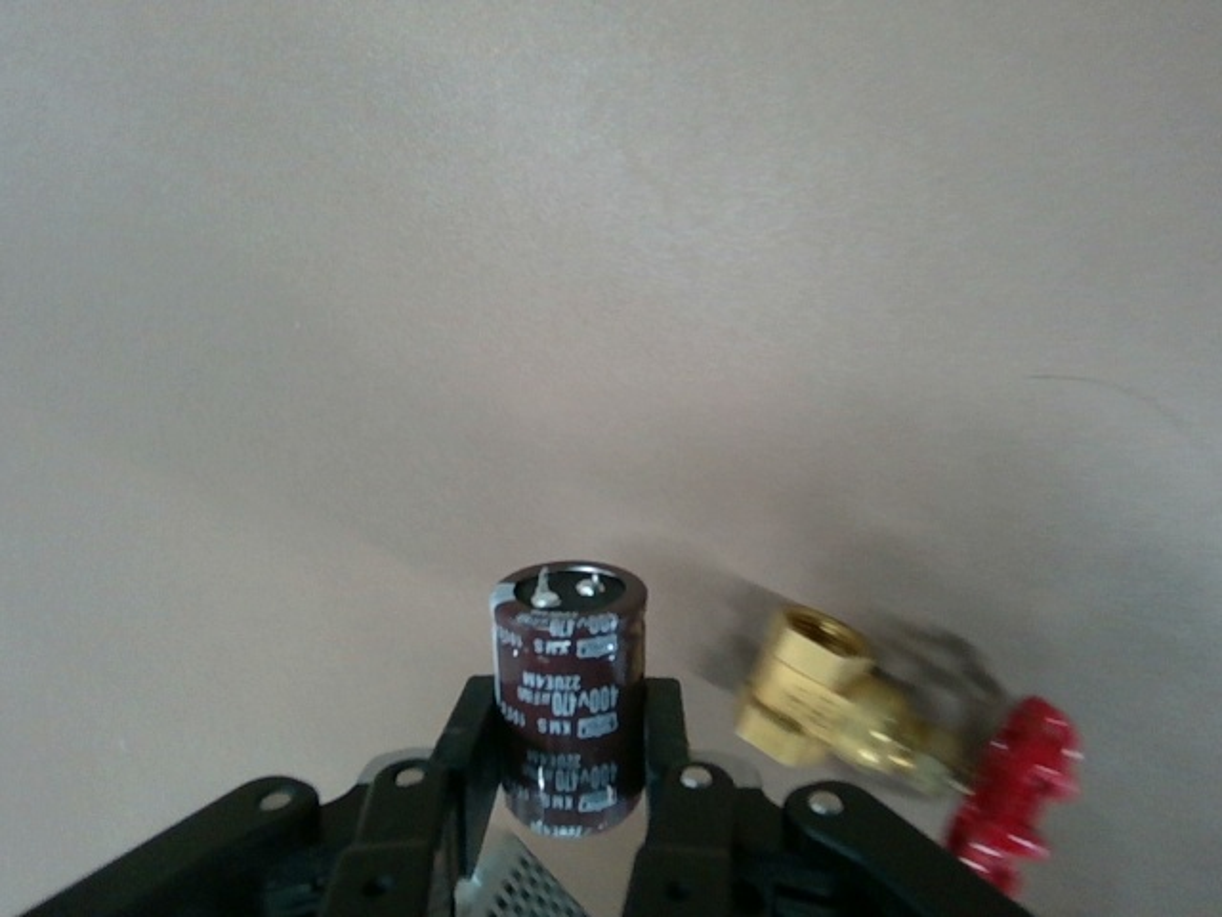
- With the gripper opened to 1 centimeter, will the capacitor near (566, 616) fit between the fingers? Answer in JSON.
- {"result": false}
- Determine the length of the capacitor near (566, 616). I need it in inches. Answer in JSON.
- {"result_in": 2.1}
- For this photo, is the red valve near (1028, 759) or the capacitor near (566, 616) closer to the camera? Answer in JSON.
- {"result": "capacitor"}
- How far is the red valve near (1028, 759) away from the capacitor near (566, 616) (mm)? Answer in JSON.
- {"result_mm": 107}
